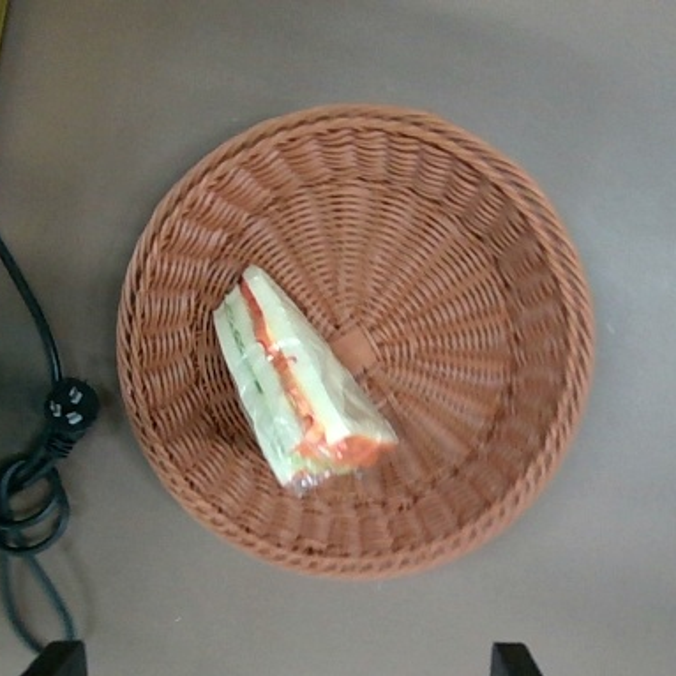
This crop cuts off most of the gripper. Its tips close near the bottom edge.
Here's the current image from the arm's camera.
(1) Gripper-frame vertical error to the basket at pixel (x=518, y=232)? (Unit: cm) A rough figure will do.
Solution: Up by 13 cm
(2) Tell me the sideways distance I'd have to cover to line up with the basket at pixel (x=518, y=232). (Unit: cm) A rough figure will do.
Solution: Right by 12 cm
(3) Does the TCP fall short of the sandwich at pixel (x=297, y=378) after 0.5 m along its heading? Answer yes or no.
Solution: No
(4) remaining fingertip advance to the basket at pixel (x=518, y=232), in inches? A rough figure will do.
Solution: 11 in
